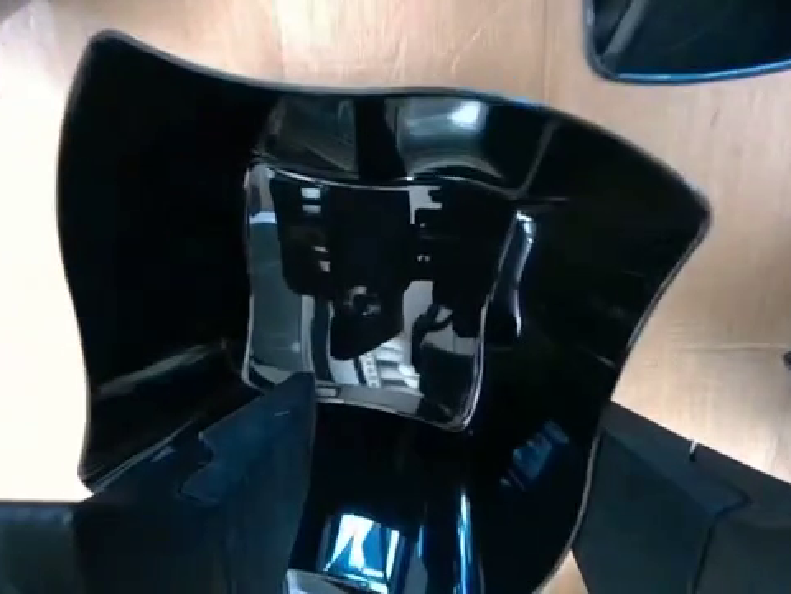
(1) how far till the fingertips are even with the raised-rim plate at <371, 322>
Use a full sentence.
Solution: Ignoring sideways offset, the raised-rim plate at <371, 322> is ahead of the fingertips along the gripper's axis by 0.6 inches.
